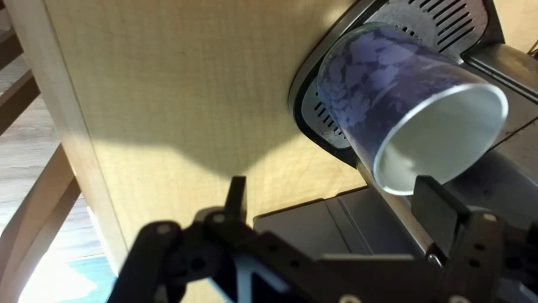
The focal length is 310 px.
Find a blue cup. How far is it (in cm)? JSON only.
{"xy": [402, 103], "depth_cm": 16.5}
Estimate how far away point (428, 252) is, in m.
0.213
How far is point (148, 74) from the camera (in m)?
0.217
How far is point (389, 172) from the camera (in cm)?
20.0
